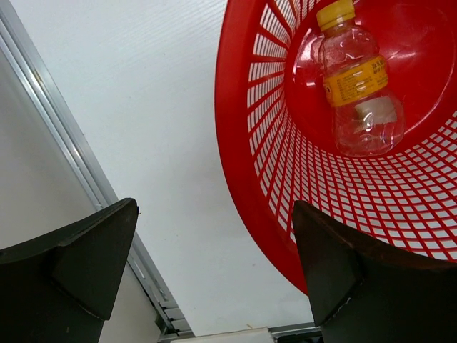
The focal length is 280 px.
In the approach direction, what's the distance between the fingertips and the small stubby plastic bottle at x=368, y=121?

13.0 centimetres

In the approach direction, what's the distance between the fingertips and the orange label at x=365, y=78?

14.6 centimetres

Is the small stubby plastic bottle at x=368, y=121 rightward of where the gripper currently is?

yes

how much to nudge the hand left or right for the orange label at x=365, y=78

13.4 centimetres right

